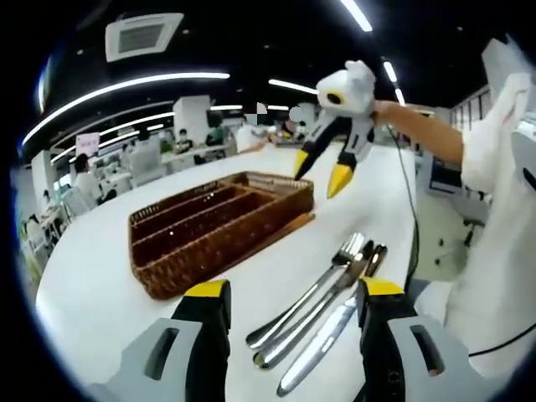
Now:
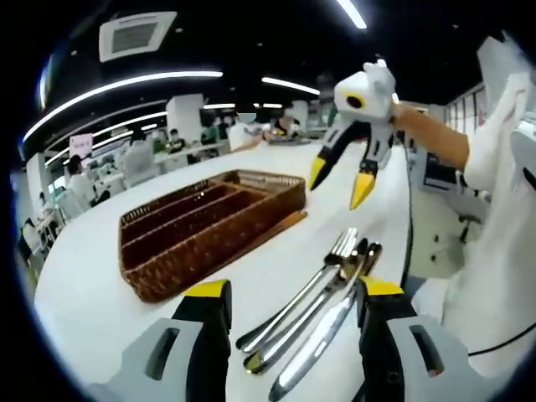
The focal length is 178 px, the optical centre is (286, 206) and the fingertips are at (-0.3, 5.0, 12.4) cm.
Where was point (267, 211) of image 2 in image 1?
[276, 213]
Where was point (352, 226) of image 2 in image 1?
[358, 230]
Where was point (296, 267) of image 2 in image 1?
[304, 267]
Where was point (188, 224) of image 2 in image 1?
[197, 224]
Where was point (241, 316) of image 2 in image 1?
[249, 314]
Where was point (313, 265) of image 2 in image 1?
[320, 266]
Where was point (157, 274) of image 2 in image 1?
[168, 271]
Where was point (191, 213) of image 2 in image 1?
[202, 213]
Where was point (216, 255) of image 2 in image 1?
[226, 255]
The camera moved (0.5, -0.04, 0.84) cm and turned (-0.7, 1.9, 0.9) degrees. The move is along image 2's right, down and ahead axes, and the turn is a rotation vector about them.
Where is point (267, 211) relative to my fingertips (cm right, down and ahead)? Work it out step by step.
In image 1: (276, 213)
Lens distortion: small
With the camera's turn undone = (276, 213) rotated by (0.7, -1.9, -0.9) degrees = (270, 211)
Disparity in x = 270 - 267 = 3 px, too small to triangulate
Depth by eye ~ 27.6 cm
Right of the camera = (x - centre x) * depth / focal length = (267 - 286) * 27.6 / 178 = -2.9 cm
Down from the camera = (y - centre y) * depth / focal length = (211 - 206) * 27.6 / 178 = 0.8 cm
From the fingertips = (right, down, depth) - fingertips = (-2.9, 0.8, 27.6) - (-0.3, 5.0, 12.4) = (-2.6, -4.2, 15.2) cm
Between the fingers? no
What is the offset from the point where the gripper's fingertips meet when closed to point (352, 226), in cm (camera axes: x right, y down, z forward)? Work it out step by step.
In image 1: (358, 230)
Lens distortion: small
With the camera's turn undone = (358, 230) rotated by (0.7, -1.9, -0.9) degrees = (351, 226)
Disparity in x = 351 - 352 = -1 px, too small to triangulate
Depth by eye ~ 27.9 cm
Right of the camera ~ 10.9 cm
Down from the camera ~ 3.3 cm
From the fingertips = (right, down, depth) - fingertips = (10.9, 3.3, 27.9) - (-0.3, 5.0, 12.4) = (11.2, -1.7, 15.5) cm
Between the fingers? no
